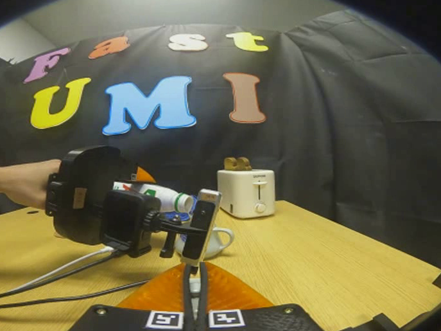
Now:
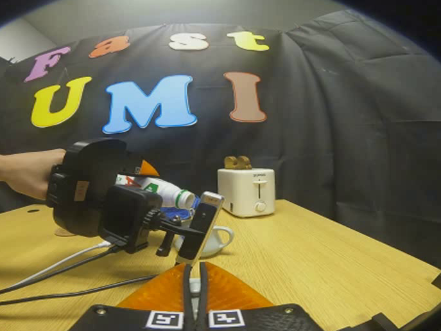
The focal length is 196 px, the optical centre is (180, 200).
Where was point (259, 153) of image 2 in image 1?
[258, 154]
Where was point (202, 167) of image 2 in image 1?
[202, 168]
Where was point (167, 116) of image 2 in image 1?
[166, 117]
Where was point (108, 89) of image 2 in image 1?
[108, 90]
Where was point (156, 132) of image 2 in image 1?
[155, 133]
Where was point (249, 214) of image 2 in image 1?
[249, 215]
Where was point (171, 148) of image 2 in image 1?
[170, 149]
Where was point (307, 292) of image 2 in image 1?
[307, 293]
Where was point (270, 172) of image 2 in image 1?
[270, 173]
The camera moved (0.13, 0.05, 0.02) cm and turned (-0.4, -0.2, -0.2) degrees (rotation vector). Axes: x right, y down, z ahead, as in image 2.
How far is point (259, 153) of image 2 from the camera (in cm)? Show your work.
Match in image 1: (258, 154)
Lens distortion: too large to triangulate
Depth ≈ 72.8 cm
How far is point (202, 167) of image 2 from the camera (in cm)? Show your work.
Match in image 1: (202, 168)
Lens distortion: too large to triangulate
Depth ≈ 73.5 cm
